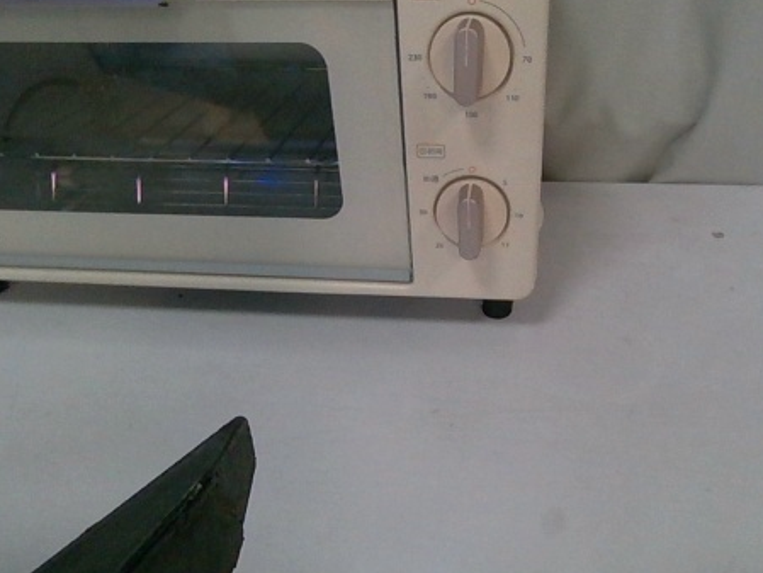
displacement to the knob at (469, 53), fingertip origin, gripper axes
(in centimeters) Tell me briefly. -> The fingertips need to go 1 cm to the left, 1 cm up and 21 cm forward.
